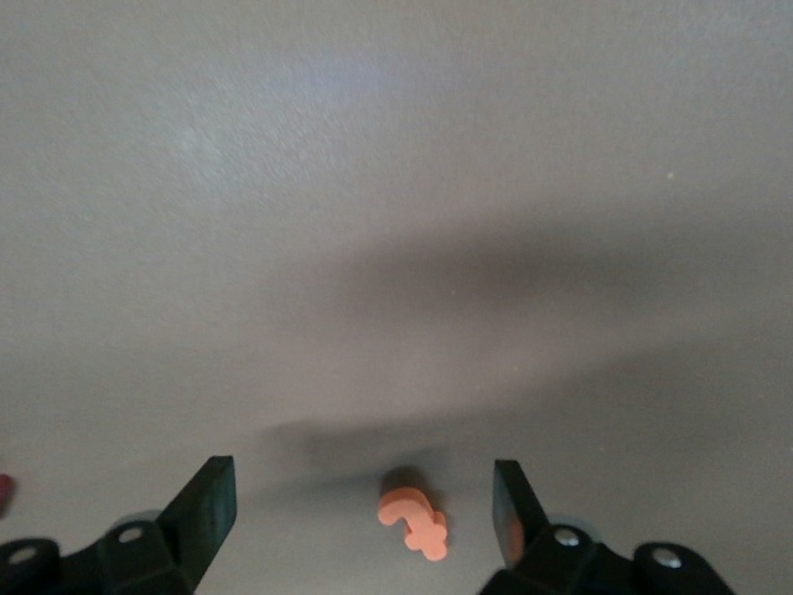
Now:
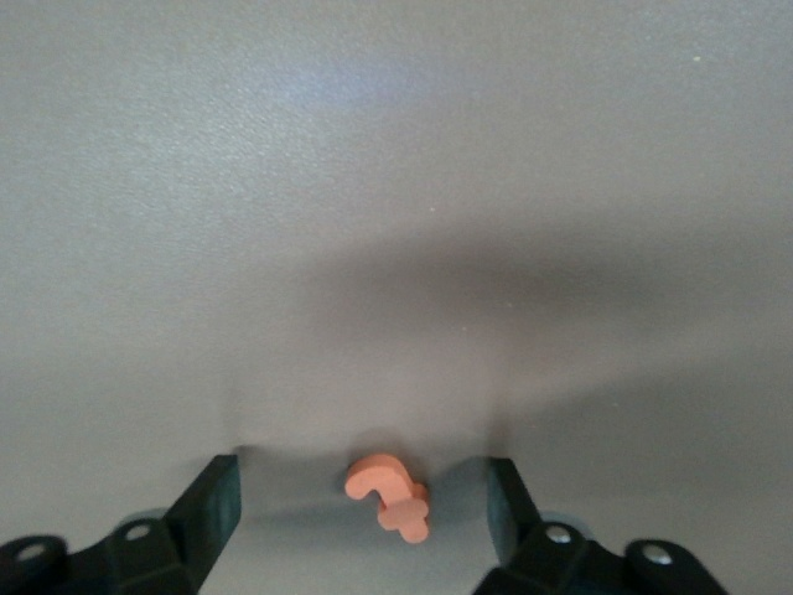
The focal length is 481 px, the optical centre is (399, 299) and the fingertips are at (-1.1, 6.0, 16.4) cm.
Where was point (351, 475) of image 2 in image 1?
[382, 506]
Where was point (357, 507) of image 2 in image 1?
[387, 529]
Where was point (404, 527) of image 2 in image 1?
[426, 547]
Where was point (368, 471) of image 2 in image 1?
[397, 503]
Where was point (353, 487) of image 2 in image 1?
[385, 515]
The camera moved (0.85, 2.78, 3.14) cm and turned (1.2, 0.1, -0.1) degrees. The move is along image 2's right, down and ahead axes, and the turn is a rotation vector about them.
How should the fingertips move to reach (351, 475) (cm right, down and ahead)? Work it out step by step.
Match in image 1: (382, 506)
Lens distortion: small
Corrected for the turn = (382, 506) rotated by (-1.2, -0.1, 0.1) degrees = (381, 518)
Parallax in y = 518 - 475 = 43 px
Pixels from centre = 518 - 299 = 219 px
Depth = (focal length · move down - pixels from centre · move ahead) / parallax = (481 · 2.78 - 219 · 3.14) / 43 = (1337.18 - 687.66) / 43 = 649.52 / 43 = 15.1 cm
Right of the camera = (x - centre x) · depth / focal length = (351 - 399) · 15.1 / 481 = -1.5 cm
Down from the camera = (y - centre y) · depth / focal length = (475 - 299) · 15.1 / 481 = 5.5 cm
Offset = (right, down, depth) - fingertips = (-1.5, 5.5, 15.1) - (-1.1, 6.0, 16.4) = (-0.4, -0.5, -1.3) cm
Would closing now pinch that exact spot? yes
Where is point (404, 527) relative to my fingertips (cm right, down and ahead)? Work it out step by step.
Match in image 1: (426, 547)
Lens distortion: small
Corrected for the turn = (426, 547) rotated by (-1.2, -0.1, 0.1) degrees = (425, 560)
Parallax in y = 560 - 527 = 33 px
Pixels from centre = 560 - 299 = 261 px
Depth = (focal length · move down - pixels from centre · move ahead) / parallax = (481 · 2.78 - 261 · 3.14) / 33 = (1337.18 - 819.54) / 33 = 517.64 / 33 = 15.7 cm
Right of the camera = (x - centre x) · depth / focal length = (404 - 399) · 15.7 / 481 = 0.2 cm
Down from the camera = (y - centre y) · depth / focal length = (527 - 299) · 15.7 / 481 = 7.4 cm
Offset = (right, down, depth) - fingertips = (0.2, 7.4, 15.7) - (-1.1, 6.0, 16.4) = (1.3, 1.4, -0.7) cm
Would closing now pinch that exact spot? maybe
